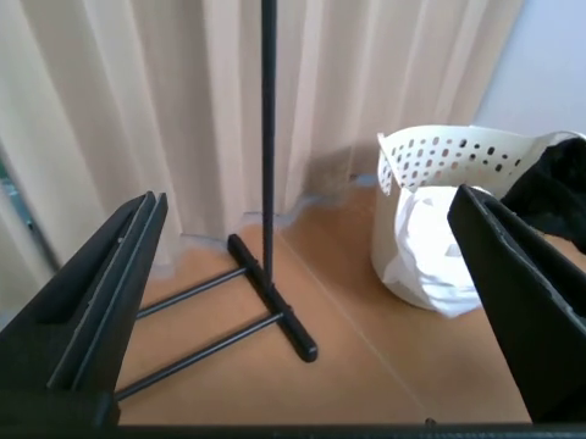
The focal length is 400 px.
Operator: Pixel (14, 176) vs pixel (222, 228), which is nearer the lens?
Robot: Pixel (14, 176)
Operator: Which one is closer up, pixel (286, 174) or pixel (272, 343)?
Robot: Pixel (272, 343)
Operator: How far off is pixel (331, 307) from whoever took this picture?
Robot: 0.982 m
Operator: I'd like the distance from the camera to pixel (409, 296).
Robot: 0.950 m
